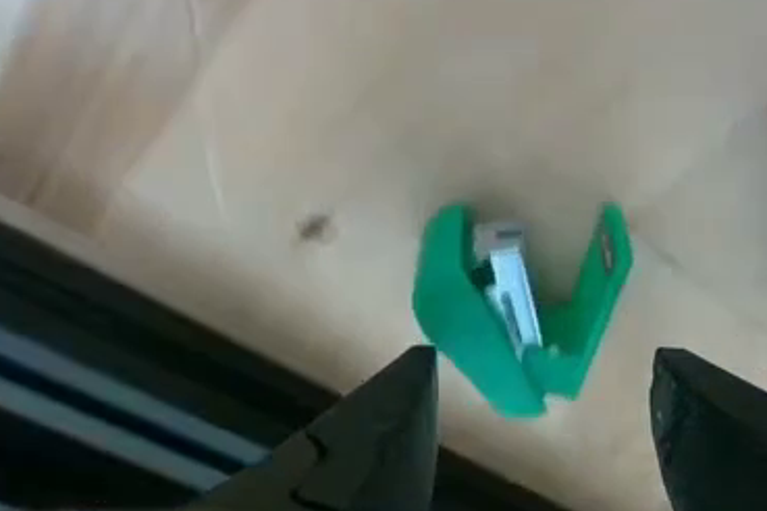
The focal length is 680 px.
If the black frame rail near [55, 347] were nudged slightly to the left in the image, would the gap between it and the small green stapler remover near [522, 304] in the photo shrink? no
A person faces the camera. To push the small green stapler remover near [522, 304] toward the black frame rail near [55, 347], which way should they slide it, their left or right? right
